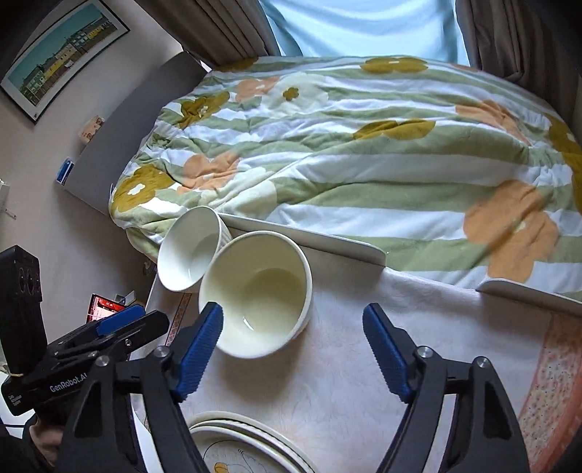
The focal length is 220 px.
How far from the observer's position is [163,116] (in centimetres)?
76.6

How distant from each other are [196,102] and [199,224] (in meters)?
0.97

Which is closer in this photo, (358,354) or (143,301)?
(358,354)

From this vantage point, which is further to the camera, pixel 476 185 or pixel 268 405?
pixel 476 185

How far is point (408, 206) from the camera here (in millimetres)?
395

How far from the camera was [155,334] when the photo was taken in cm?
12.8

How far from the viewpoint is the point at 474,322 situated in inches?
5.73

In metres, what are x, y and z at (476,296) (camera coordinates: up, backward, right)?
(-0.044, -0.150, 0.171)

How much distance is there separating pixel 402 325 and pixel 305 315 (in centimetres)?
9.5

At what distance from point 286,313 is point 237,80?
1.17 meters

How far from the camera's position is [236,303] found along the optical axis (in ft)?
0.76

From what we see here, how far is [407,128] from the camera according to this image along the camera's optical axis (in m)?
0.38

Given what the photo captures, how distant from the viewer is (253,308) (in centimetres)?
23.6

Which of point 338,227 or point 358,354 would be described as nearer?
point 358,354

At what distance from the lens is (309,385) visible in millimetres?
187

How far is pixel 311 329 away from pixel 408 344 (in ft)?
0.46

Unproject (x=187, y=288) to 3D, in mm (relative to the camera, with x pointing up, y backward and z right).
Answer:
(-43, -221, -112)
